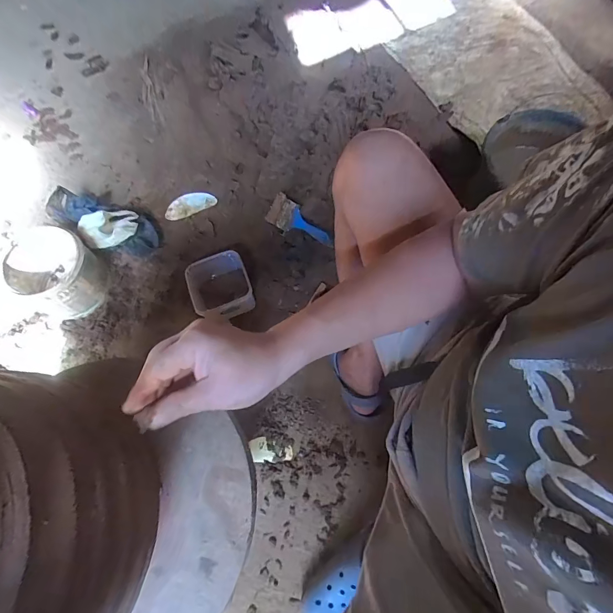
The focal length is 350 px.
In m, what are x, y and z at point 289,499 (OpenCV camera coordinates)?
(-0.034, 0.383, 0.697)

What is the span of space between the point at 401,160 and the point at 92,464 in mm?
473

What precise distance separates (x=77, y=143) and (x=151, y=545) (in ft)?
3.670

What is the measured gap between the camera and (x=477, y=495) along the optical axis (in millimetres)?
264

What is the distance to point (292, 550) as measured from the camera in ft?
2.194

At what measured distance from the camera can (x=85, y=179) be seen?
0.980 meters

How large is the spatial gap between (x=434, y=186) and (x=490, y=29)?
1.031 metres

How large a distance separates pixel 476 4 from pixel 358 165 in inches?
45.58

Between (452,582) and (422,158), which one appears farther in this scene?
(422,158)

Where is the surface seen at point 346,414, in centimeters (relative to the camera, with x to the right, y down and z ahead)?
(8.5, 23.0, 74.7)

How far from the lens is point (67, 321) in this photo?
0.822m

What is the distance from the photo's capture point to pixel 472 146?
95.6 centimetres

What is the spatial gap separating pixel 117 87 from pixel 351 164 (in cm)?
101.6

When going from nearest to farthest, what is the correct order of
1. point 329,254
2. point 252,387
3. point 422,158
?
point 252,387 → point 422,158 → point 329,254

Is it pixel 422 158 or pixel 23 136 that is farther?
pixel 23 136

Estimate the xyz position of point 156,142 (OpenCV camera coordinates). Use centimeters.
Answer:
(-44.1, -48.1, 103.0)

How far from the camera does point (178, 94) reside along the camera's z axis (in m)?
1.086

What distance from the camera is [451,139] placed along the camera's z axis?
3.141 feet

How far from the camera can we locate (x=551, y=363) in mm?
232

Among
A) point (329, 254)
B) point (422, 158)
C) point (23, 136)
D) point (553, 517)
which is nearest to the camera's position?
point (553, 517)

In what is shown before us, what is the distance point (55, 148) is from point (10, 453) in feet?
3.616

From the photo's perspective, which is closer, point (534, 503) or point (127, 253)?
point (534, 503)

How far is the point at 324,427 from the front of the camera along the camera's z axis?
74.3cm
